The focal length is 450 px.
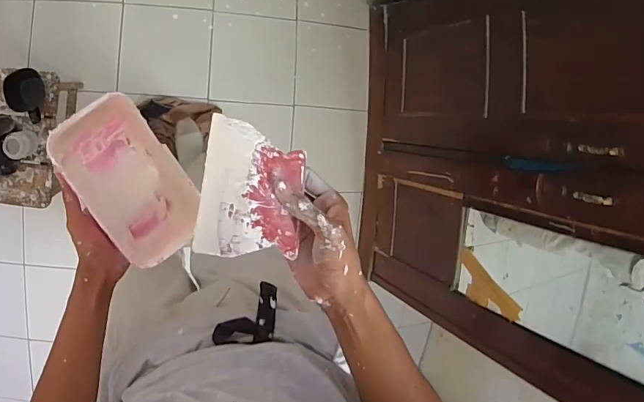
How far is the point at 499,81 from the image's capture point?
3.511 ft

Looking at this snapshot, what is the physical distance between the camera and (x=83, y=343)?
1.450ft

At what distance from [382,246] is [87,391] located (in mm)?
1293

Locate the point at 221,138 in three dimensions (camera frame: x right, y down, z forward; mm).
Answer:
(-90, -56, 394)

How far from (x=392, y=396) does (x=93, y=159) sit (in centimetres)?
43.3

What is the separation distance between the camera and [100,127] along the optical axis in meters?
0.484

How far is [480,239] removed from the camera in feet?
6.620

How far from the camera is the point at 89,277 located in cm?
46.6

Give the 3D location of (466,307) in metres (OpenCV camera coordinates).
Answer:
(0.432, 0.311, 1.246)

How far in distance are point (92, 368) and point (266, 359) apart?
19.9 centimetres

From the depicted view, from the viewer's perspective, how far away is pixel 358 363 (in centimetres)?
45.6

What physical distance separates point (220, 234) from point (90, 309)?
21.2cm

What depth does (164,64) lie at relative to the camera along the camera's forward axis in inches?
52.22

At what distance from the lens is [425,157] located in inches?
53.98

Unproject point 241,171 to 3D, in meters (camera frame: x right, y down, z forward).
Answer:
(-0.072, -0.027, 0.403)

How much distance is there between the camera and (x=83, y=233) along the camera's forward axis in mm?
457

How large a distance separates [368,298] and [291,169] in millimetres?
152

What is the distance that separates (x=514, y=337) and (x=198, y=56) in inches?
50.13
